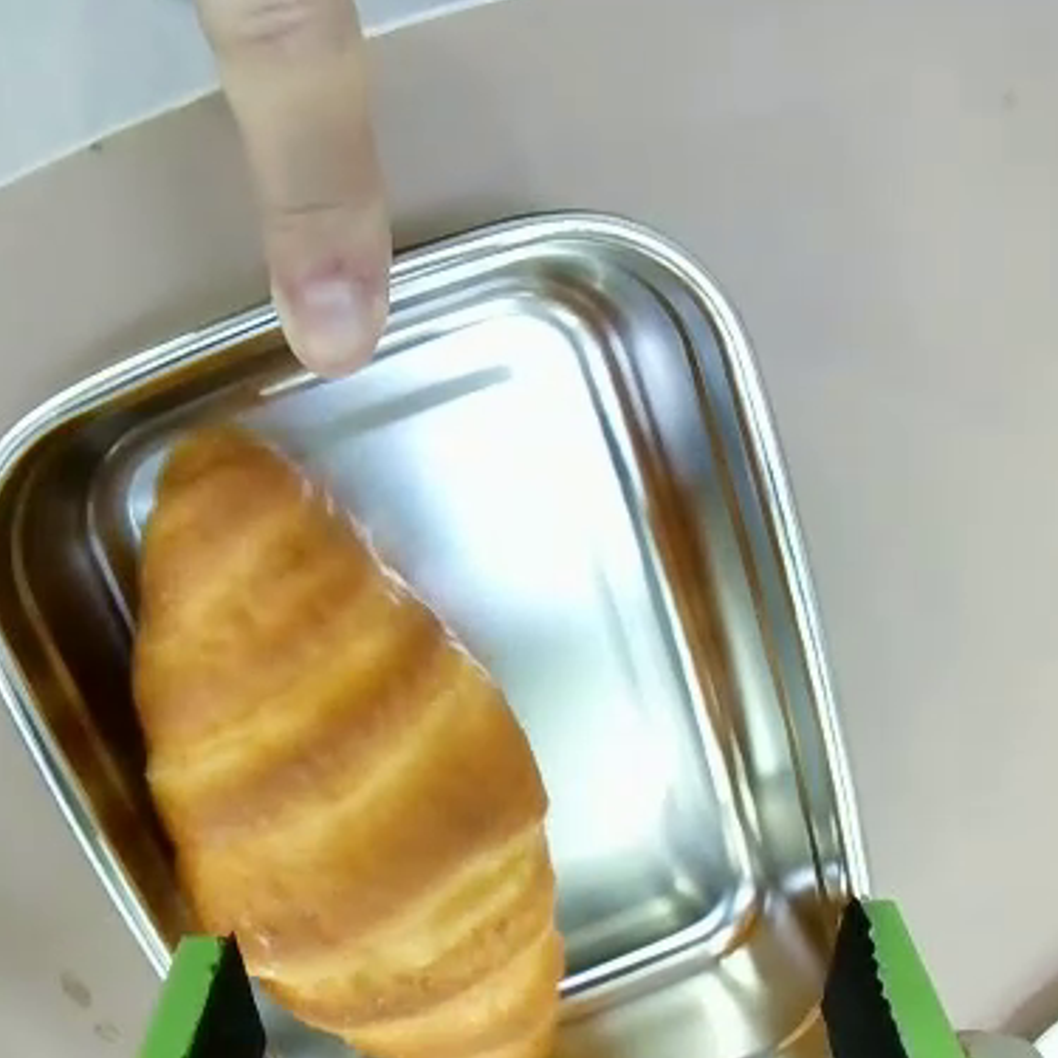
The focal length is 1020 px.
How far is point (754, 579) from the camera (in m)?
0.179
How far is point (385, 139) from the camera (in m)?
0.181
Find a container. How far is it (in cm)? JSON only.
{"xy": [554, 447], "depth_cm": 20.3}
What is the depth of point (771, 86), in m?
0.183
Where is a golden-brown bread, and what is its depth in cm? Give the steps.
Position in the image: (345, 788)
Edge pixels: (163, 818), (506, 704)
Size in the image = √((506 − 163)² + (818 − 704)²) = 361 px
Real size ≈ 6.3 cm
Depth = focal length × real size ÷ size in the image = 1020 × 6.3 ÷ 361 = 17.8 cm
